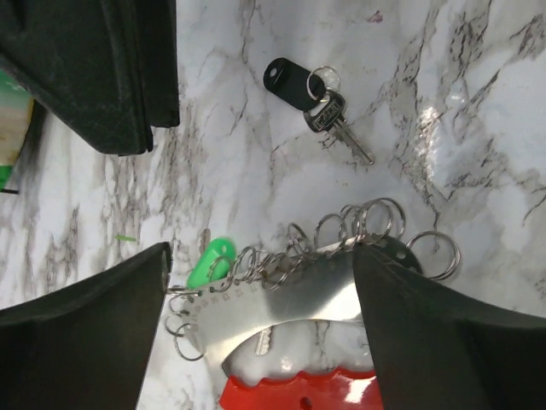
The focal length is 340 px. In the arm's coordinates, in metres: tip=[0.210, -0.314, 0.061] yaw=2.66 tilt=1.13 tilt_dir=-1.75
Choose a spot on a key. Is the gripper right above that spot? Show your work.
Key: at (328, 120)
Going straight down, the gripper lands at: (305, 253)
Offset right in the picture ≈ 0.017 m
Offset up in the picture ≈ 0.074 m
Picture right, in the arm's axes = (cos(yaw), sin(yaw)) = (cos(2.66), sin(2.66)) = (-0.886, 0.463)
Picture up, in the arm's axes = (-sin(yaw), cos(yaw)) = (-0.463, -0.886)
Move = offset right · picture right + offset up · picture up = 0.017 · (-0.886, 0.463) + 0.074 · (-0.463, -0.886) = (-0.049, -0.058) m
Goal = tip + move = (0.210, -0.314) + (-0.049, -0.058) = (0.161, -0.372) m
Length of the move = √((-0.049)² + (-0.058)²) = 0.076 m
Lined up (within 0.02 m)? 0.076 ≥ 0.02, so no
